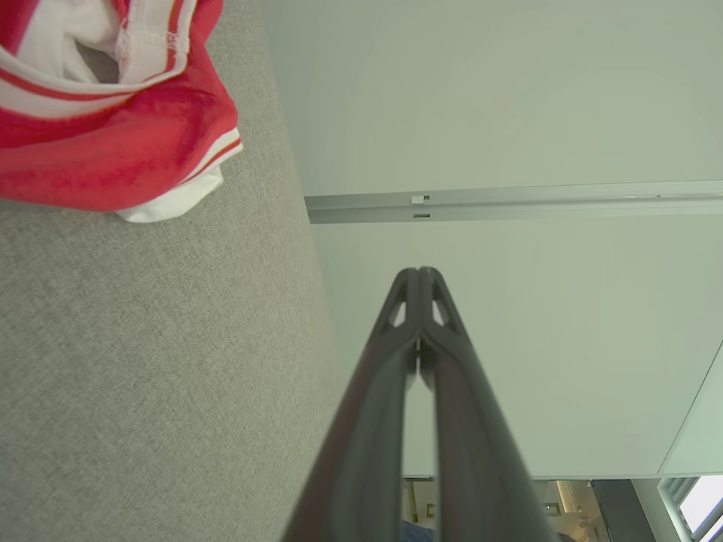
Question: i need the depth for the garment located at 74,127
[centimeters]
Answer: 13

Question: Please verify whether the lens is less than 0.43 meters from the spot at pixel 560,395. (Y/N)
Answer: N

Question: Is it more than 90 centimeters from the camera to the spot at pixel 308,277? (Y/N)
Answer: N

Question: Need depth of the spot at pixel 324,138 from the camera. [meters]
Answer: 0.67

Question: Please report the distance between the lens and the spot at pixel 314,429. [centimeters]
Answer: 41

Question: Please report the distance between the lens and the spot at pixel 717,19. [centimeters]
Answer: 46

